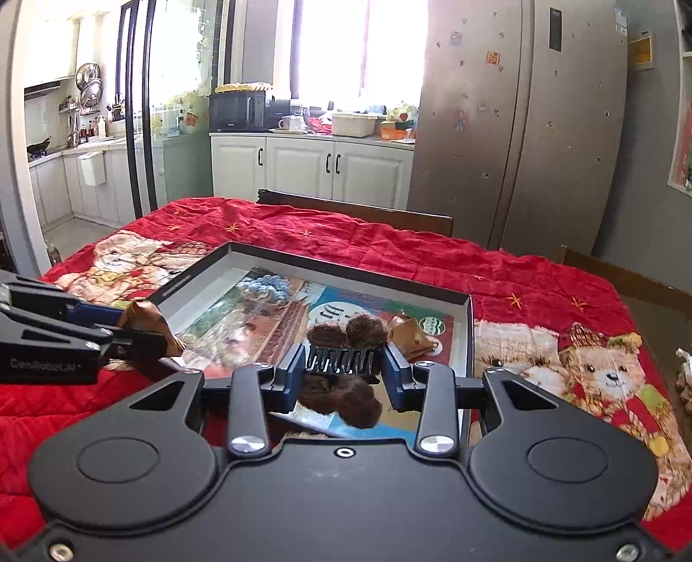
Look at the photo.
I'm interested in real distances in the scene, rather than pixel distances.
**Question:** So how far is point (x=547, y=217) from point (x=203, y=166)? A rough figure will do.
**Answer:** Approx. 2.2 m.

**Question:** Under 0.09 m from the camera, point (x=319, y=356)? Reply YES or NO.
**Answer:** NO.

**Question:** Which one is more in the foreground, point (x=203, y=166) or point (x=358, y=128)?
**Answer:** Point (x=358, y=128).

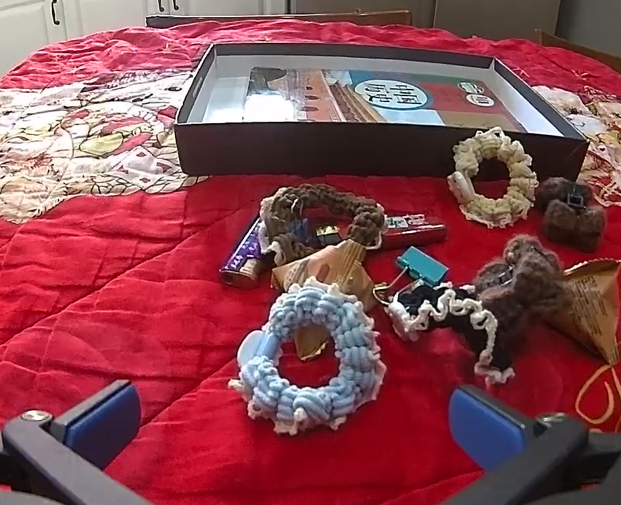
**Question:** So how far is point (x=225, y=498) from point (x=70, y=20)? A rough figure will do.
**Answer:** Approx. 2.0 m.

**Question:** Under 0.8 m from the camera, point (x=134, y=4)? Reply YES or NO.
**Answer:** NO.

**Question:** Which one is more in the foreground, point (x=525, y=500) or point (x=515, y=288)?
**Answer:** Point (x=525, y=500).

